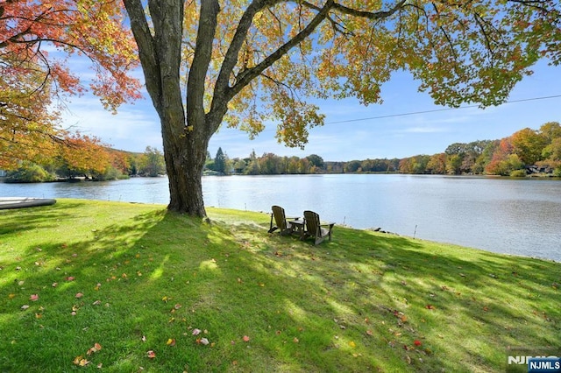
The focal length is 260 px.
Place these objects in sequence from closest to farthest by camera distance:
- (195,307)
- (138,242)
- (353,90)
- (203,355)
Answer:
(203,355), (195,307), (138,242), (353,90)

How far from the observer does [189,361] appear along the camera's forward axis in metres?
2.65

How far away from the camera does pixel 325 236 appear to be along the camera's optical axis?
30.2ft

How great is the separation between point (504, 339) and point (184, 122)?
8606mm

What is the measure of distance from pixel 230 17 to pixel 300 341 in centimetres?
1445

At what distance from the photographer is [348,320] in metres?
3.89

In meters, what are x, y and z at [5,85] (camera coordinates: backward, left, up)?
(-10.91, 11.58, 4.27)

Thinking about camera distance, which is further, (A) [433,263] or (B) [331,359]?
(A) [433,263]

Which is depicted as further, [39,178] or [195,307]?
[39,178]

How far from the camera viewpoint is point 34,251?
488cm

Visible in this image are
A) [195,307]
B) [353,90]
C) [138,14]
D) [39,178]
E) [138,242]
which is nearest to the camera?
[195,307]

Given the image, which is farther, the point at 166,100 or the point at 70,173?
the point at 70,173

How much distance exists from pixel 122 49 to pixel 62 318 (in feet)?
29.9

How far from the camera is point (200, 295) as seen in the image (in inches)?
151

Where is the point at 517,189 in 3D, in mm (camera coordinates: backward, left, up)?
(-37188, -34055, -441)

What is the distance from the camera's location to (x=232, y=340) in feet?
10.0

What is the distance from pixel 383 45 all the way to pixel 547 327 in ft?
29.9

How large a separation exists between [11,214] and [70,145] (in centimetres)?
428

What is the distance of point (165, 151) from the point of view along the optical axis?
27.1 ft

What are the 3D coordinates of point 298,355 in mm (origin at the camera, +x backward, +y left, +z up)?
(-2982, -207, -1954)

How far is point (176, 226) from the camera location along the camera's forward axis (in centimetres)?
711

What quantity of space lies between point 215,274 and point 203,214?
4251 millimetres

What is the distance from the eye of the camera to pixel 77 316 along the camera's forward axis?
3078 millimetres
